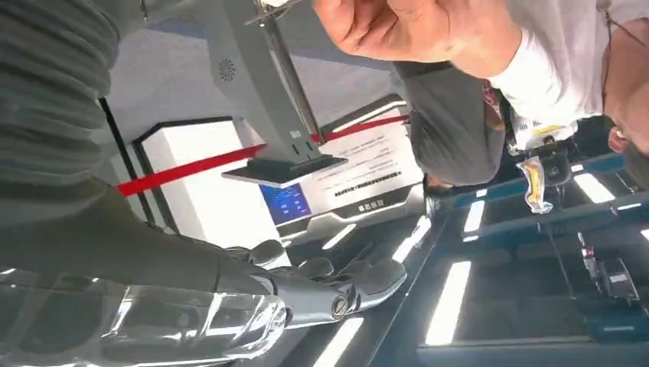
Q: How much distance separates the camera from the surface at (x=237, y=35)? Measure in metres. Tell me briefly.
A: About 1.25 m from the camera.
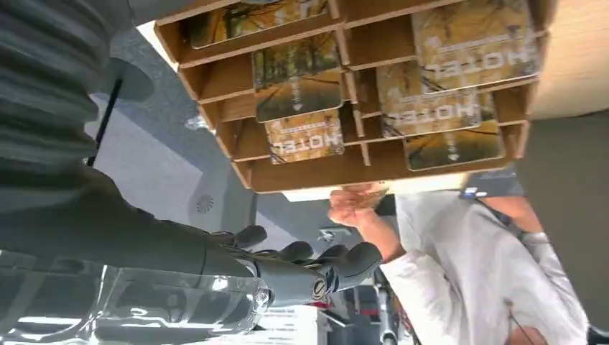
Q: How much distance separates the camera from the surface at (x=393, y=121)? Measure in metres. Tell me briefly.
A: About 0.21 m from the camera.
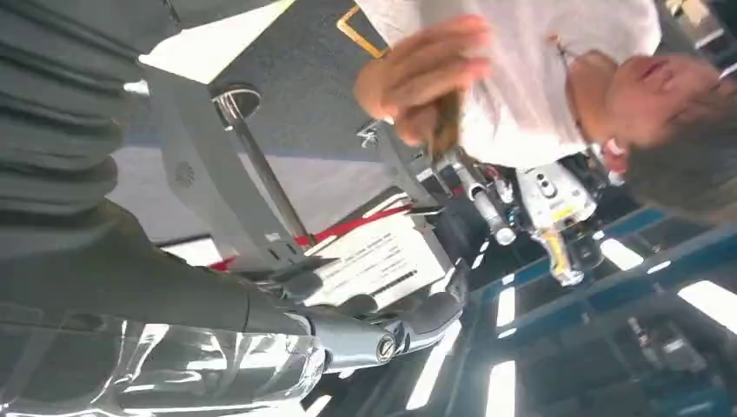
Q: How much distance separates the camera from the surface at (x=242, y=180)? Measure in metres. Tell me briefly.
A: About 1.31 m from the camera.
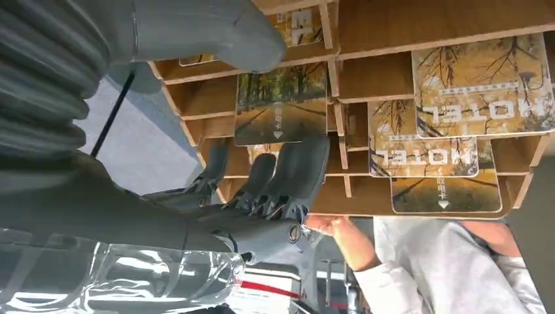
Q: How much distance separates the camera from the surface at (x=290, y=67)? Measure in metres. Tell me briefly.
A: About 0.17 m from the camera.
